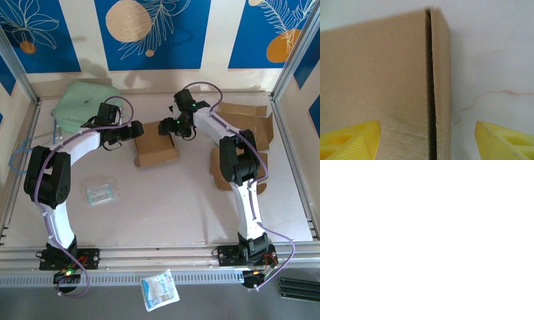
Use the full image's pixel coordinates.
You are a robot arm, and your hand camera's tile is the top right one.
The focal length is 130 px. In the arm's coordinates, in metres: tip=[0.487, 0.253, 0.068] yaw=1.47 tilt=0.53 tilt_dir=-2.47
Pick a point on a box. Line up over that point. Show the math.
Box: at (377, 83)
Spot straight below the gripper: (428, 126)
Error right in the image ≈ -0.041 m
Error up in the image ≈ 0.030 m
Image right, in the arm's axes = (cos(yaw), sin(yaw)) = (cos(1.47), sin(1.47)) = (0.101, 0.995)
Image up, in the arm's axes = (-sin(yaw), cos(yaw)) = (-0.995, 0.101)
Move = error right · image right + error up · image up = -0.041 · (0.101, 0.995) + 0.030 · (-0.995, 0.101) = (-0.034, -0.038) m
New position = tip + move = (0.487, 0.253) + (-0.034, -0.038) = (0.453, 0.215) m
Length of the move = √((-0.034)² + (-0.038)²) = 0.051 m
Lined up before the move (within 0.02 m)? 0.051 ≥ 0.02, so no
